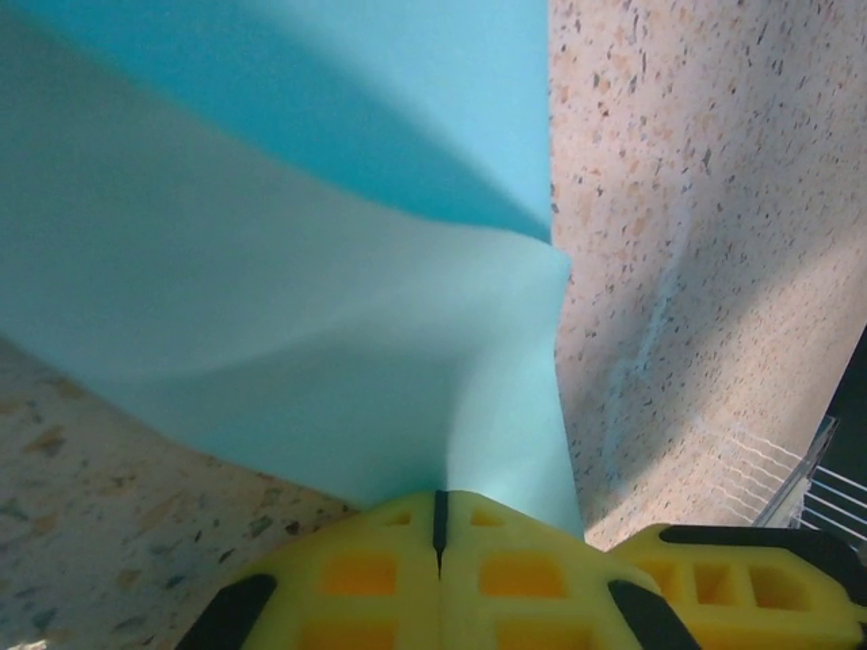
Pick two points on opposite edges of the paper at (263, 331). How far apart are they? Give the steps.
Real span ≈ 3.4 cm
Edge pixels: (211, 452), (328, 183)
Span in pixels = √((328 − 211)² + (452 − 183)²) = 293 px
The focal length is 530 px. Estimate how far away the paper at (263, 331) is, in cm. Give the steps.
Distance = focal length × real span / span in pixels = 530 × 3.4 / 293 = 6.2 cm
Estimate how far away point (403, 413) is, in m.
0.079
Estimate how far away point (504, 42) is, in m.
0.067
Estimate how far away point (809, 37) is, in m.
0.132
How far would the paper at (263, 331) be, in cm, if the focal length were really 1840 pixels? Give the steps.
Distance = focal length × real span / span in pixels = 1840 × 3.4 / 293 = 21.4 cm
